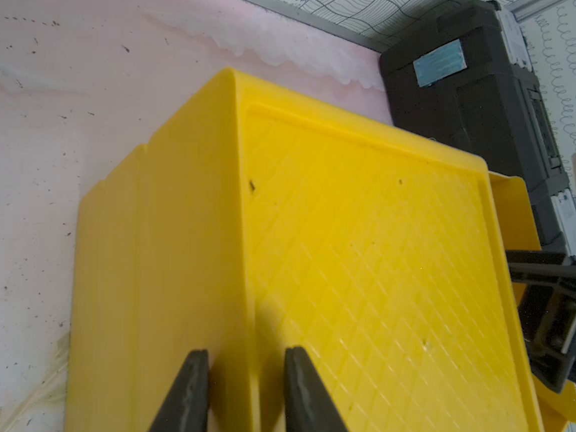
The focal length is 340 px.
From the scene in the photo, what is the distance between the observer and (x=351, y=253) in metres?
0.124

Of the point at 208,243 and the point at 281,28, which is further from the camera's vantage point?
the point at 281,28

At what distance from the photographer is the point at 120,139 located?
279mm

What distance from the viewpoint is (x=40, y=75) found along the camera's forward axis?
24.3 cm

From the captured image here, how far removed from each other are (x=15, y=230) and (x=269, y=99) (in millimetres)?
232

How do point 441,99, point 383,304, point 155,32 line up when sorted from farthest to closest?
point 441,99 > point 155,32 > point 383,304

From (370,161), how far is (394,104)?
1.737 feet

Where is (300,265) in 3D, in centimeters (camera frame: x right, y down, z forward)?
(0.3, 1.4, 10.5)

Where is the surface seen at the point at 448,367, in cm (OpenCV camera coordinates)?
(6.3, 5.6, 15.0)

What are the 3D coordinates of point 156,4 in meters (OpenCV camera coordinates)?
(-0.140, -0.210, 0.323)

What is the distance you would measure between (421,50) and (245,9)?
320mm

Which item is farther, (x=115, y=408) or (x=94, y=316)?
(x=94, y=316)

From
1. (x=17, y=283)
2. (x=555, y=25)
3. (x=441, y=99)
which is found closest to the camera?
(x=17, y=283)

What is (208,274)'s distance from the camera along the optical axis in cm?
9.0

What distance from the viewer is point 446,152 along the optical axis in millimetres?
174

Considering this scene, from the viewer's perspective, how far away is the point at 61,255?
241 mm

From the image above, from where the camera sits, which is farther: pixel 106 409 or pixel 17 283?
pixel 17 283

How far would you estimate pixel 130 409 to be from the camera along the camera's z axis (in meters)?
0.128

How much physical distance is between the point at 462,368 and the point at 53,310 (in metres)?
0.255

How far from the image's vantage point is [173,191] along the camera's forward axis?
11.3 cm

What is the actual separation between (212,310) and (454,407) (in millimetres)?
113

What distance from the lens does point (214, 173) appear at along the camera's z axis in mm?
92

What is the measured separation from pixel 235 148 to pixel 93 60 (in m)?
0.272
